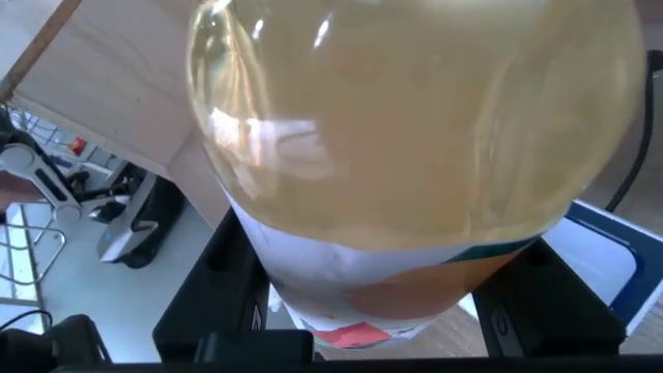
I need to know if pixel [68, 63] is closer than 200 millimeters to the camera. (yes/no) No
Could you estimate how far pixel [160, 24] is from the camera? 536 millimeters
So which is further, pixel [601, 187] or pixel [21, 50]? Pixel [21, 50]
